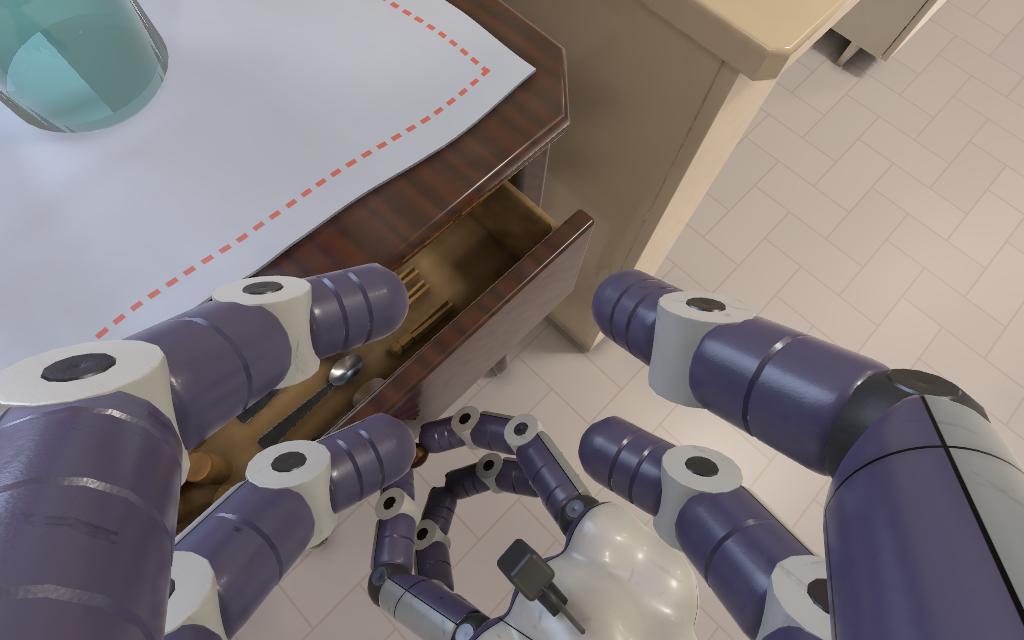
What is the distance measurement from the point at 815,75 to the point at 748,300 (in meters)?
0.765

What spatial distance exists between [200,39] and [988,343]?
1637 mm

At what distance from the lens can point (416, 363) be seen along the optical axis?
384 millimetres

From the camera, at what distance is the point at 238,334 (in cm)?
13.3

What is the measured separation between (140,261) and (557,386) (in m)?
0.948

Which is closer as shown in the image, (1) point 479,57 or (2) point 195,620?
(2) point 195,620

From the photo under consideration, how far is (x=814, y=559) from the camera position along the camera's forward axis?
0.470 feet

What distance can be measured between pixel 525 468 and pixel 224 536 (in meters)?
0.260

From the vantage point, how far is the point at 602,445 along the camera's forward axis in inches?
7.82

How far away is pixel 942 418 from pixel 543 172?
18.19 inches

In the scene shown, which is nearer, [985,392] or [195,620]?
[195,620]

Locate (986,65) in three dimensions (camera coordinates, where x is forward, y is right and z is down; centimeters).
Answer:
(160.3, 138.8, -74.4)

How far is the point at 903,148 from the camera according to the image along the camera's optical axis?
1.486 meters

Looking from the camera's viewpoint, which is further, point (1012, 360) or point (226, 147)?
point (1012, 360)

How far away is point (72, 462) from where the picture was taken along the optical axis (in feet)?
0.257

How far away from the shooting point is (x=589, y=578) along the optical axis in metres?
0.306

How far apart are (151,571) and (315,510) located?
10.6 centimetres

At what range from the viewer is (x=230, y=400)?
12.7cm

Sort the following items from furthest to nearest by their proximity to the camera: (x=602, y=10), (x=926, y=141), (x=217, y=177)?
(x=926, y=141), (x=602, y=10), (x=217, y=177)

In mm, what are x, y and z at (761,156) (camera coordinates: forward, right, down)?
(1462, 665, -436)

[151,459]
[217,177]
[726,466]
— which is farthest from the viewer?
[217,177]

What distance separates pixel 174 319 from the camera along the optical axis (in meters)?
0.131

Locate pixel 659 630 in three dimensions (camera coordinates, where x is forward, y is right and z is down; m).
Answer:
(0.292, 0.079, 0.165)
